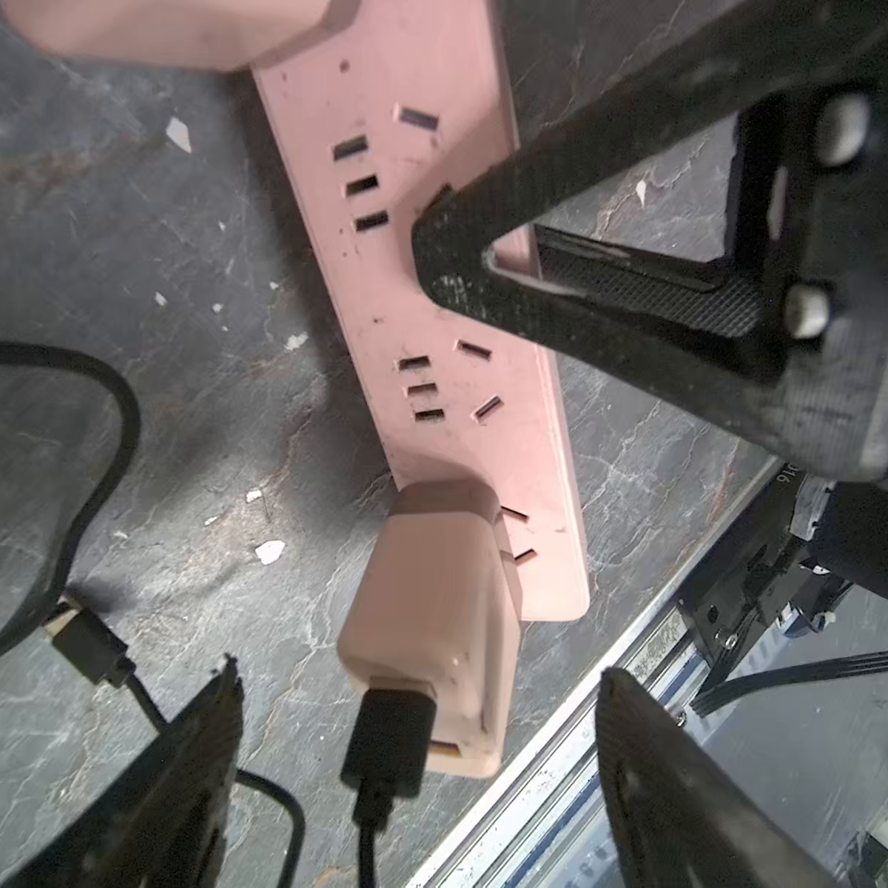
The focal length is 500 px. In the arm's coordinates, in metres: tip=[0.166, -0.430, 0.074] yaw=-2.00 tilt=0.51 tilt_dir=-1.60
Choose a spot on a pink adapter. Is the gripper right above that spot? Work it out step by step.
Pink adapter: pixel (434, 584)
Going straight down, the gripper lands at: (418, 704)
Gap right in the picture ~ 0.009 m
Gap up in the picture ~ 0.017 m
Picture right, in the arm's axes = (cos(yaw), sin(yaw)) = (cos(-2.00), sin(-2.00)) = (-0.416, -0.909)
Picture up, in the arm's axes = (-sin(yaw), cos(yaw)) = (0.909, -0.416)
Move = gap right * picture right + gap up * picture up = 0.009 * (-0.416, -0.909) + 0.017 * (0.909, -0.416) = (0.012, -0.015) m
Target = tip + move = (0.166, -0.430) + (0.012, -0.015) = (0.178, -0.445) m
Length of the move = sqrt(0.012**2 + (-0.015)**2) = 0.019 m
Lined up (within 0.02 m)? 0.019 < 0.02, so yes
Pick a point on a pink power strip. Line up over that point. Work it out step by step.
Pink power strip: pixel (373, 293)
Going straight down, the gripper lands at: (418, 704)
Gap right in the picture ~ 0.006 m (as if seen from straight overhead; perspective puts the point's pixel left of the landing spot)
Gap up in the picture ~ 0.070 m
Picture right, in the arm's axes = (cos(yaw), sin(yaw)) = (cos(-2.00), sin(-2.00)) = (-0.416, -0.909)
Picture up, in the arm's axes = (-sin(yaw), cos(yaw)) = (0.909, -0.416)
Move = gap right * picture right + gap up * picture up = 0.006 * (-0.416, -0.909) + 0.070 * (0.909, -0.416) = (0.061, -0.035) m
Target = tip + move = (0.166, -0.430) + (0.061, -0.035) = (0.227, -0.465) m
Length of the move = sqrt(0.061**2 + (-0.035)**2) = 0.070 m
Already lined up (within 0.02 m)? 0.070 >= 0.02, so no
